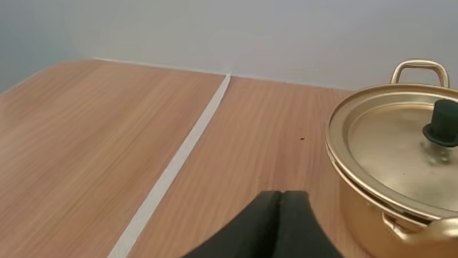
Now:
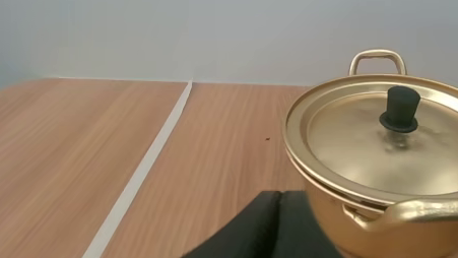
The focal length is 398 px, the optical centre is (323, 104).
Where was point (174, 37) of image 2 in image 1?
[217, 29]
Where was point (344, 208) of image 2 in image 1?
[384, 217]
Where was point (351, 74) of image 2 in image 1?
[394, 82]
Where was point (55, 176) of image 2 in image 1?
[97, 155]
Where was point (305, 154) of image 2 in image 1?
[347, 159]
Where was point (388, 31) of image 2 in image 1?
[430, 42]
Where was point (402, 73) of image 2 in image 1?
[445, 86]
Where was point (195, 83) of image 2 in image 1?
[233, 77]
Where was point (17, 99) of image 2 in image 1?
[65, 76]
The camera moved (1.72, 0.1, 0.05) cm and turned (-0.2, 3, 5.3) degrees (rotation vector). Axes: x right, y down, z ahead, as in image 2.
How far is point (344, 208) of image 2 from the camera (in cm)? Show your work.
Same point in image 1: (384, 217)
Lens distortion: small
With the camera's turn undone = (384, 217) rotated by (0.2, -3, -5.3) degrees = (373, 210)
Parallax in x = 373 - 344 = 29 px
Pixels from centre = 373 - 323 = 50 px
Depth = (focal length * move right - pixels from centre * move ahead) / parallax = (398 * 1.72 - 50 * 0.05) / 29 = (684.56 - 2.5) / 29 = 682.06 / 29 = 23.5 cm
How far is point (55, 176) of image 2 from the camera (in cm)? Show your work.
Same point in image 1: (97, 155)
Lens distortion: small
With the camera's turn undone = (97, 155) rotated by (0.2, -3, -5.3) degrees = (75, 177)
Parallax in x = 75 - 55 = 20 px
Pixels from centre = 75 - 323 = -248 px
Depth = (focal length * move right - pixels from centre * move ahead) / parallax = (398 * 1.72 - (-248) * 0.05) / 20 = (684.56 - (-12.4)) / 20 = 696.96 / 20 = 34.8 cm
